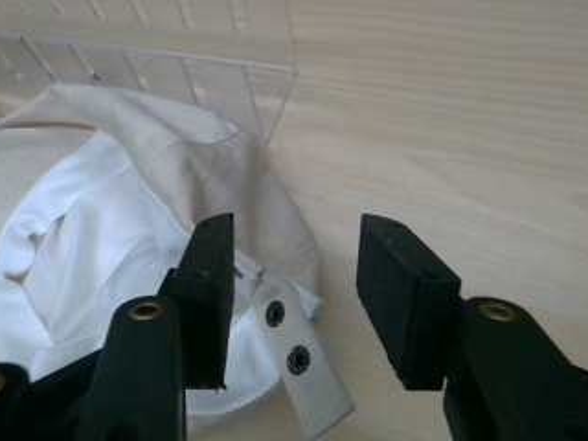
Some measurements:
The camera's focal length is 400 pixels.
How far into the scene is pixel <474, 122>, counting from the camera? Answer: Approx. 24.7 cm.
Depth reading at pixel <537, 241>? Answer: Approx. 21.4 cm.
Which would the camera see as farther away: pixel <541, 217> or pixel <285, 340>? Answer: Pixel <541, 217>.
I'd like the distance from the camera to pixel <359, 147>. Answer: Approx. 24.9 cm.
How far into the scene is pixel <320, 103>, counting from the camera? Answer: Approx. 26.6 cm.
